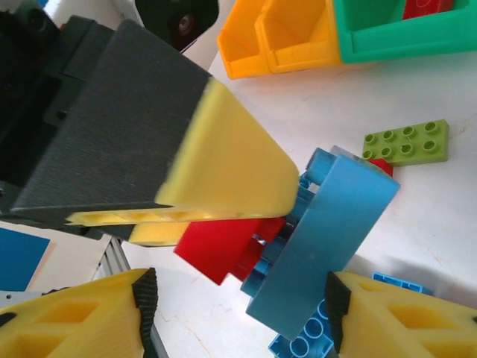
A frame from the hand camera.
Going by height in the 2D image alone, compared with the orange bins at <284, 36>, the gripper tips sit lower.
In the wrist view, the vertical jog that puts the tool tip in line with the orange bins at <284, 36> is 6.7 cm up.
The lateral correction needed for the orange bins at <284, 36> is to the right.
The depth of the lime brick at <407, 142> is 23.5 cm.
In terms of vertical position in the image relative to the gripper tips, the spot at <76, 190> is further up.
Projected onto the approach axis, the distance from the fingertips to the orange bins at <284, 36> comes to 36.1 cm.
